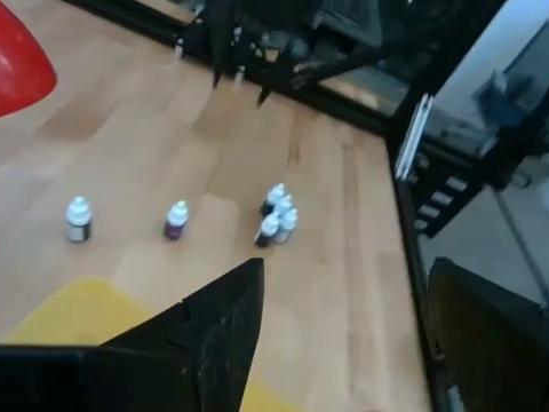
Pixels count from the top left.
Operator: distance from fingertips to the small dark food coloring bottle near 269,224 (centimeters)? Just the number.
Robot: 29.3
Operator: How far to the side of the end effector does the white cap near 78,210 lie (centimeters)?
Robot: left by 20.0
